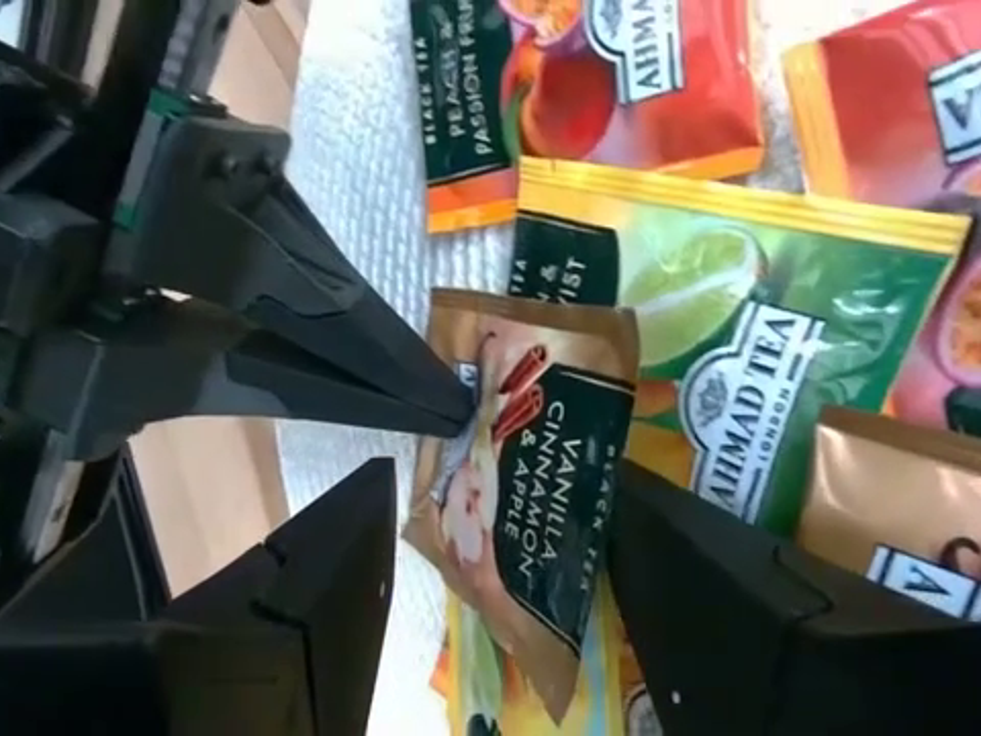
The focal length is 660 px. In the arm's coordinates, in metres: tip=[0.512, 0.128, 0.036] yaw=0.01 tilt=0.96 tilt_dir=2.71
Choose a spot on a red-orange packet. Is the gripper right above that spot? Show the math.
Red-orange packet: pixel (608, 82)
Where the gripper would land: (577, 474)
Error right in the image ≈ 0.004 m
Error up in the image ≈ 0.071 m
Image right, in the arm's axes = (cos(yaw), sin(yaw)) = (cos(0.01), sin(0.01)) = (1.000, 0.010)
Image up, in the arm's axes = (-sin(yaw), cos(yaw)) = (-0.010, 1.000)
Move = error right × image right + error up × image up = 0.004 × (1.000, 0.010) + 0.071 × (-0.010, 1.000) = (0.003, 0.071) m
New position = tip + move = (0.512, 0.128) + (0.003, 0.071) = (0.515, 0.199) m
Distance to move = √(0.003² + 0.071²) = 0.071 m
Lined up (within 0.02 m)? 0.071 ≥ 0.02, so no
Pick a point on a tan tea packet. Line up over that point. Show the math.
Tan tea packet: pixel (518, 479)
Where the gripper would land: (577, 474)
Error right in the image ≈ -0.015 m
Error up in the image ≈ -0.003 m
Image right, in the arm's axes = (cos(yaw), sin(yaw)) = (cos(0.01), sin(0.01)) = (1.000, 0.010)
Image up, in the arm's axes = (-sin(yaw), cos(yaw)) = (-0.010, 1.000)
Move = error right × image right + error up × image up = -0.015 × (1.000, 0.010) + (-0.003) × (-0.010, 1.000) = (-0.015, -0.003) m
New position = tip + move = (0.512, 0.128) + (-0.015, -0.003) = (0.497, 0.125) m
Distance to move = √((-0.015)² + (-0.003)²) = 0.015 m
Lined up before moving (within 0.02 m)? 0.015 < 0.02, so yes
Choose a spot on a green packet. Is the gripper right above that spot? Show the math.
Green packet: pixel (775, 285)
Where the gripper would land: (577, 474)
Error right in the image ≈ 0.032 m
Error up in the image ≈ 0.032 m
Image right, in the arm's axes = (cos(yaw), sin(yaw)) = (cos(0.01), sin(0.01)) = (1.000, 0.010)
Image up, in the arm's axes = (-sin(yaw), cos(yaw)) = (-0.010, 1.000)
Move = error right × image right + error up × image up = 0.032 × (1.000, 0.010) + 0.032 × (-0.010, 1.000) = (0.032, 0.032) m
New position = tip + move = (0.512, 0.128) + (0.032, 0.032) = (0.544, 0.160) m
Distance to move = √(0.032² + 0.032²) = 0.045 m
Lined up (within 0.02 m)? 0.045 ≥ 0.02, so no
